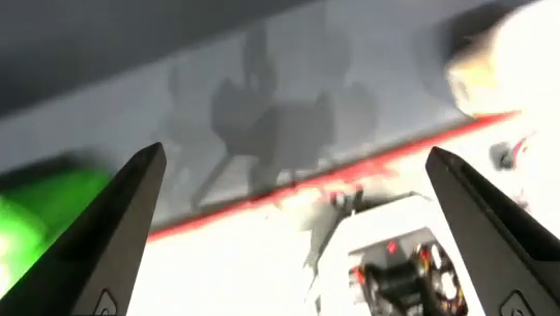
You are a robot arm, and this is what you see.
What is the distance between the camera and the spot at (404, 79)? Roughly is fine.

29 cm

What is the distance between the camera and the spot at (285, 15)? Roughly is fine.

30 cm

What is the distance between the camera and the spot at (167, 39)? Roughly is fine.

30 cm

